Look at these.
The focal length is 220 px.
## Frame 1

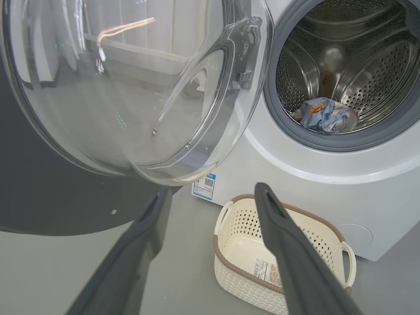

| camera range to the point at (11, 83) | 140mm |
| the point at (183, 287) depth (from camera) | 474mm |
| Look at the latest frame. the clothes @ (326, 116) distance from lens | 502mm |
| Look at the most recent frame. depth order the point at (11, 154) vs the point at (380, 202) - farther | the point at (380, 202) |
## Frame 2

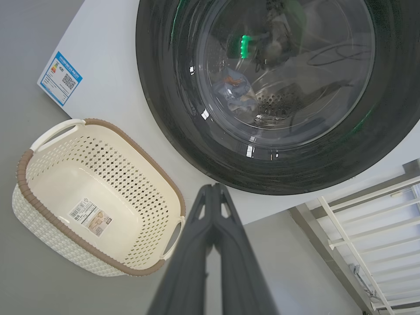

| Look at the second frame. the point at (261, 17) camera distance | 335mm |
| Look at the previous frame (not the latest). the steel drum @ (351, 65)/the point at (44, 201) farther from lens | the steel drum @ (351, 65) |
